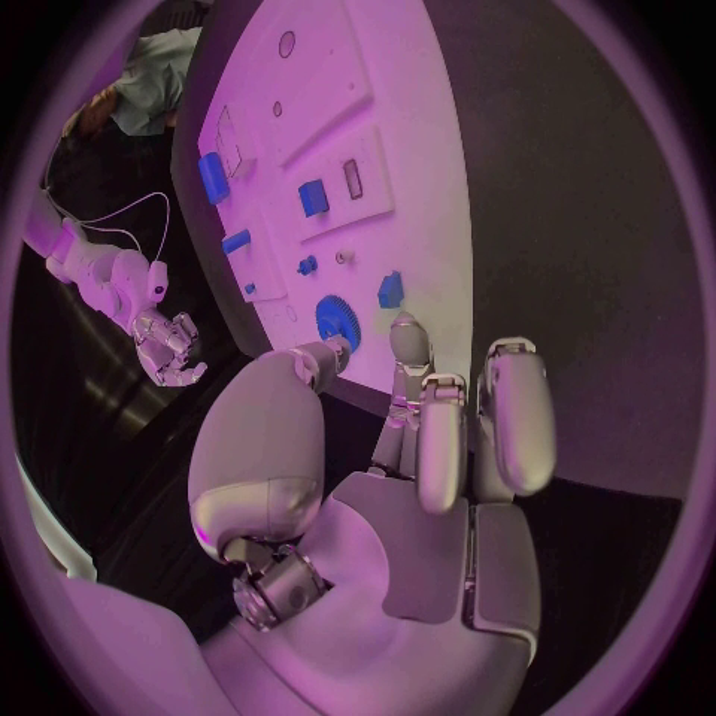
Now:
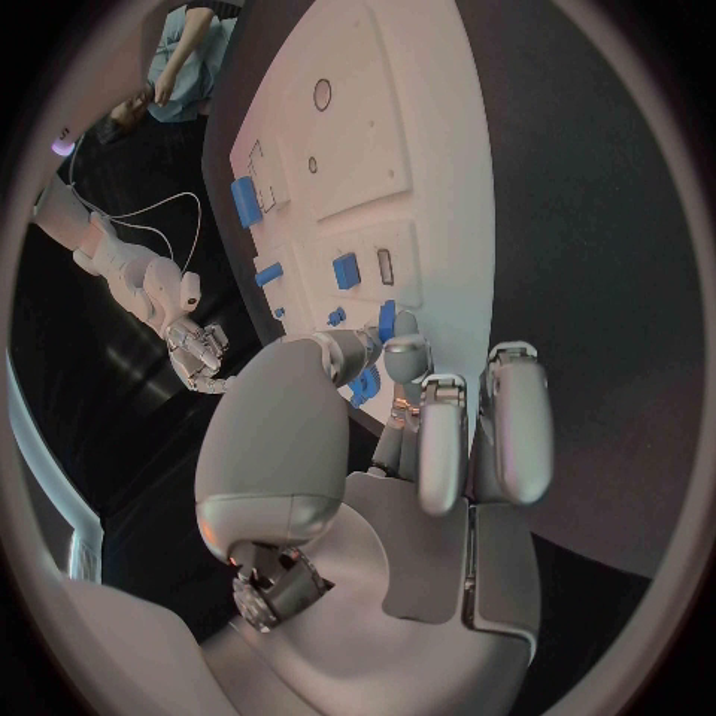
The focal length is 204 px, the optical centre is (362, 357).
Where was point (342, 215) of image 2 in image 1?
[307, 149]
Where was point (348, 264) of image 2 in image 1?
[315, 190]
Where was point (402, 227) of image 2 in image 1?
[366, 132]
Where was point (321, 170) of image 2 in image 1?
[285, 111]
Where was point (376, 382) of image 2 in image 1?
[356, 333]
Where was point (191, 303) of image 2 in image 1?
[158, 292]
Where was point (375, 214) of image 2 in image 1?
[339, 133]
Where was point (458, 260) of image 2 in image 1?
[425, 147]
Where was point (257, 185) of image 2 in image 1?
[224, 156]
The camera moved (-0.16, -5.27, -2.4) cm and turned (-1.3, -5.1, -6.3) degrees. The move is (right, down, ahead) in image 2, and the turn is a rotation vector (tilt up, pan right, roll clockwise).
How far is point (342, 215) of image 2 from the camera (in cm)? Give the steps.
Same point in image 1: (307, 149)
Lens distortion: too large to triangulate
Depth by eye ~ 16.4 cm
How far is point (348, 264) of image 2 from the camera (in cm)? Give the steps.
Same point in image 1: (315, 190)
Lens distortion: too large to triangulate
Depth by eye ~ 16.6 cm
